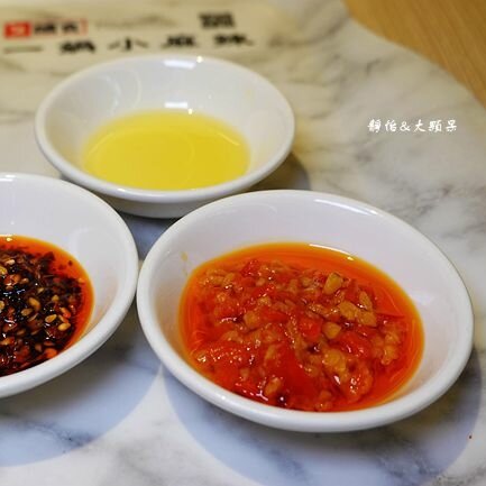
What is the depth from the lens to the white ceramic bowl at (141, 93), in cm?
34.7
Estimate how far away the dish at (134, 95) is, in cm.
34.7
